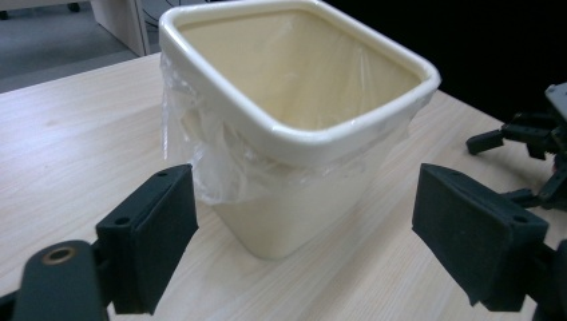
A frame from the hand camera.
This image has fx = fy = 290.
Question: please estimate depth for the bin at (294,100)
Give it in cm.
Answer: 32.2 cm.

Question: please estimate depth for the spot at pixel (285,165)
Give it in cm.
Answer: 14.6 cm.

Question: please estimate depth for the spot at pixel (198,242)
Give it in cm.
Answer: 25.0 cm.

